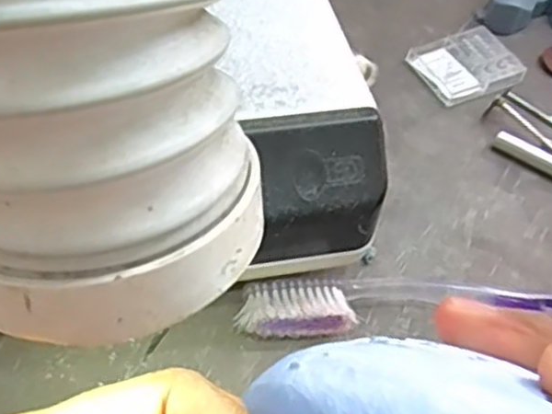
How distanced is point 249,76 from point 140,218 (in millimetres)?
121

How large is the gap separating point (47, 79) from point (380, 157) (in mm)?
143

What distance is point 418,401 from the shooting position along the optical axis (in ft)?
0.349

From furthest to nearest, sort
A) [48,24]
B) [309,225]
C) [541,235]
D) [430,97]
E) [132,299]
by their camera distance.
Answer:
[430,97]
[541,235]
[309,225]
[132,299]
[48,24]

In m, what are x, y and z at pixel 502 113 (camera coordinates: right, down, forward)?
(0.100, -0.042, 0.328)

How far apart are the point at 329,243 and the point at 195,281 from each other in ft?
0.367

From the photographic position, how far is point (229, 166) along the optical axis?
12.8 cm

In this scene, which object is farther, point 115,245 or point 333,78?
point 333,78

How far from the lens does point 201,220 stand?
0.398 feet

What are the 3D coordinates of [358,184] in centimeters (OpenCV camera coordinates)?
(2.5, -0.7, 22.3)

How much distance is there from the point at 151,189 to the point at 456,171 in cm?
21.4

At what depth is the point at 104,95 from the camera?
0.100m

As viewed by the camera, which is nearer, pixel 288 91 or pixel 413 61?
pixel 288 91

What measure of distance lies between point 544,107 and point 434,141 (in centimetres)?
5.9

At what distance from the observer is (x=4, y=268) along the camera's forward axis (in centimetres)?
11.6

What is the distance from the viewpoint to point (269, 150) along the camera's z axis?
0.701 feet

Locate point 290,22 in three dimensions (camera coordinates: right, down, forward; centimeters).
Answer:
(0.5, -6.3, 24.7)

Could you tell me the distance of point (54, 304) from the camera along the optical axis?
115mm

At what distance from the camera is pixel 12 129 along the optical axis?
0.330 ft

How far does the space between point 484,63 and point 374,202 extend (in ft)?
0.481

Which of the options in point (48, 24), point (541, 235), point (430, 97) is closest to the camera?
point (48, 24)

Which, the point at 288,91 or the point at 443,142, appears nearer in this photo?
the point at 288,91

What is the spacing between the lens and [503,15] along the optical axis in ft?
1.167
